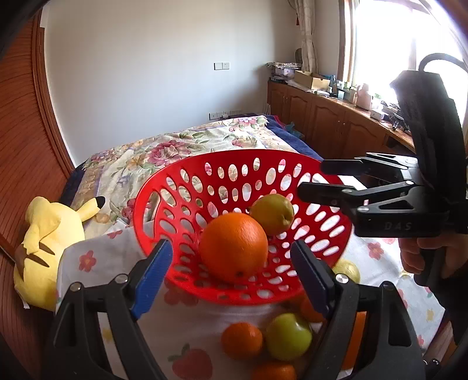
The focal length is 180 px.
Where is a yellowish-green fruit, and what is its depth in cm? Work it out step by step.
Location: (273, 211)
Edges: (261, 198), (287, 229)
Apparent size = sqrt((287 - 261)**2 + (229 - 198)**2) = 40 px
Real size ~ 5.4 cm
Distance from the camera = focal length * real size / apparent size = 180 * 5.4 / 40 = 24.3 cm
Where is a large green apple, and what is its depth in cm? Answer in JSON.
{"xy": [288, 337], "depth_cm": 11.8}
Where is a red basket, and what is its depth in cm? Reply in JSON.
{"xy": [197, 189], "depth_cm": 27.4}
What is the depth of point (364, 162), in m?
0.15
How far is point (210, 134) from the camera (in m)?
1.13
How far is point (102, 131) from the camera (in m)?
1.47
